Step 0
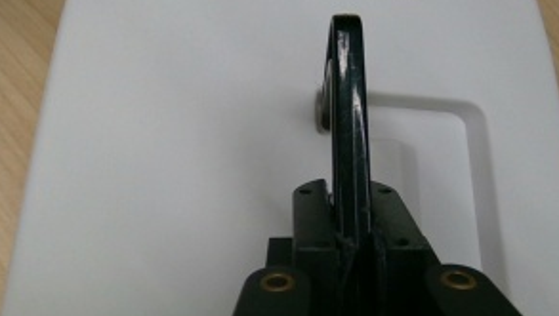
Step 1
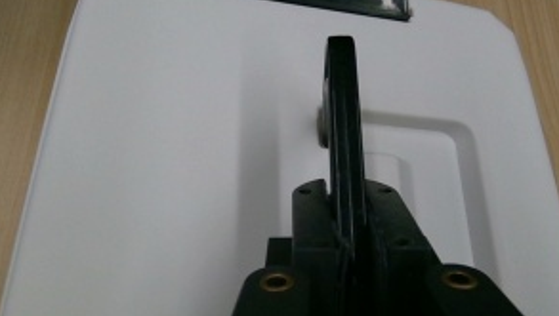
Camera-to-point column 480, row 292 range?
Its depth is about 6.4 cm.
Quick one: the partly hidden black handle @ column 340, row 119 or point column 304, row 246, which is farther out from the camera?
The partly hidden black handle @ column 340, row 119 is further.
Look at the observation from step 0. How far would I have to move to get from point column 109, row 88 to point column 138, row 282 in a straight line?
7.0 cm
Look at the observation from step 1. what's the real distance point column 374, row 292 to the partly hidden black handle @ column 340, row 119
I'd say 4.2 cm.
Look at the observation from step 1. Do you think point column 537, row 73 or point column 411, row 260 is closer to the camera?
Point column 411, row 260, it seems.
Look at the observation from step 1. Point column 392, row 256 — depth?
Its depth is about 7.3 cm.
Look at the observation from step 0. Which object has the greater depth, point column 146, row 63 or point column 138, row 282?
My answer is point column 146, row 63.
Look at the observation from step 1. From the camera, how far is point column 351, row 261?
Point column 351, row 261 sits about 8.4 cm away.
